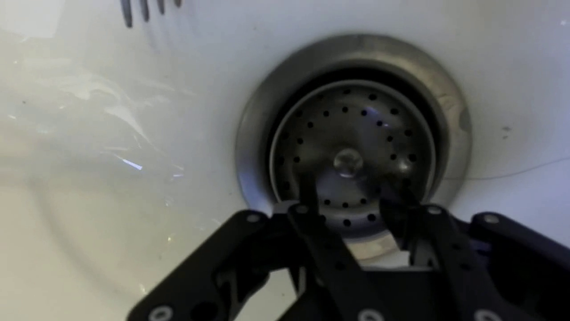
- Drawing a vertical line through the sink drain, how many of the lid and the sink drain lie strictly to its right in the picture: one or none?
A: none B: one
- B
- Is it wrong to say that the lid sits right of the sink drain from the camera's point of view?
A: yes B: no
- B
